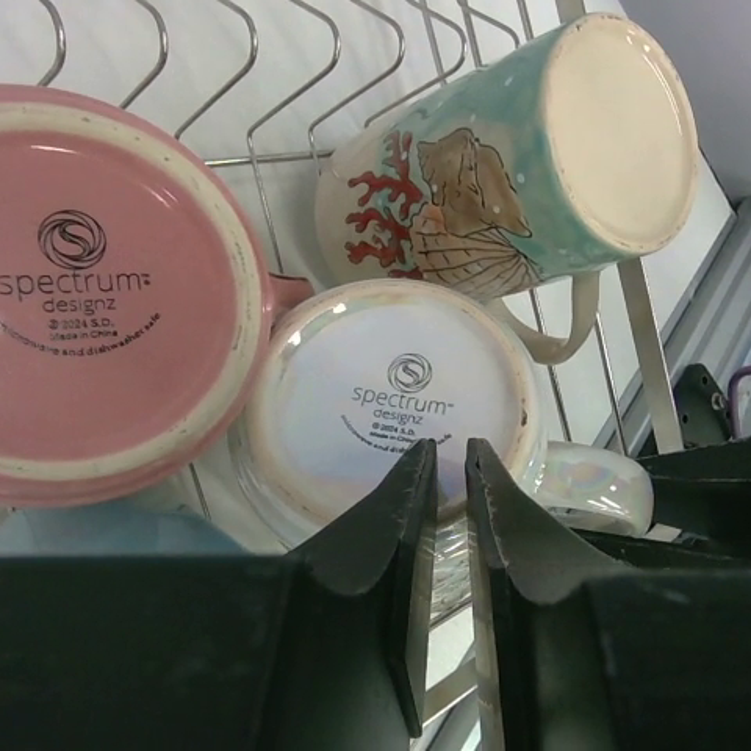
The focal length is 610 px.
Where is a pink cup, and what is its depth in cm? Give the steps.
Pixel: (110, 301)
Edge pixels: (124, 111), (124, 493)
Size in pixels = 493 - 111 = 382 px
Physical size ≈ 8.0 cm
Distance from the camera = focal length · physical size / size in pixels = 610 · 8.0 / 382 = 12.8 cm
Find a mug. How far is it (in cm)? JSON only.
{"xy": [543, 168], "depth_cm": 16.9}
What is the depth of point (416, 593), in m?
0.10
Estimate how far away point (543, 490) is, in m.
0.19
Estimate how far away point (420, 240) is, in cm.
22.3
